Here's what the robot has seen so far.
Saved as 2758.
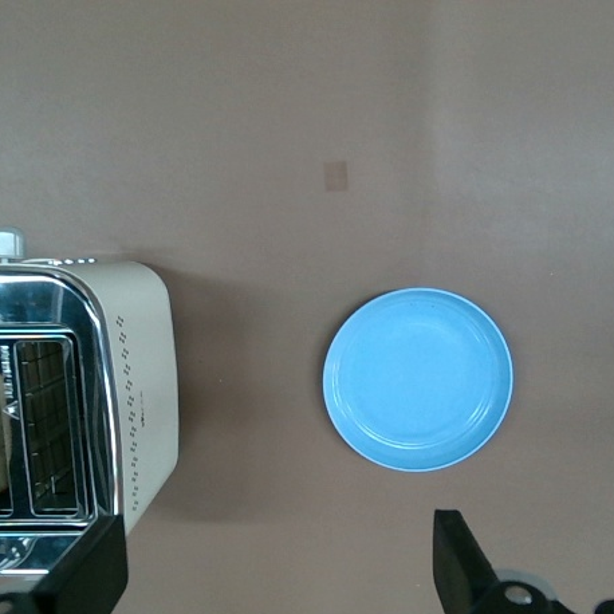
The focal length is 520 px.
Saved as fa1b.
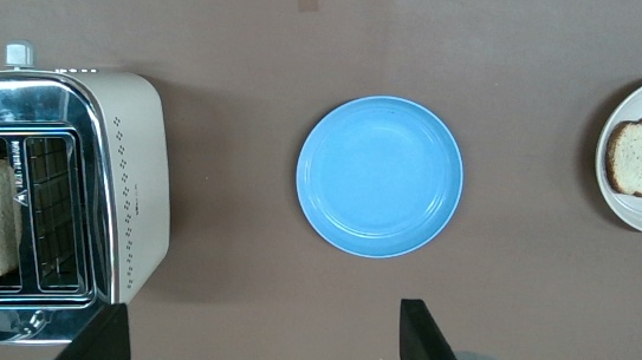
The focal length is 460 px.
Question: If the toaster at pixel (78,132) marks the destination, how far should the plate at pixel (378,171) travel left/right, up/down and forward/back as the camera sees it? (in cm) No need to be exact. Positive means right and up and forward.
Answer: (-28, 5, -18)

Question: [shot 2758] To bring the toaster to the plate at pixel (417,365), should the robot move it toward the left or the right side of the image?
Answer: right

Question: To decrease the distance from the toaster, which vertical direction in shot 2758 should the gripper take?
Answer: up

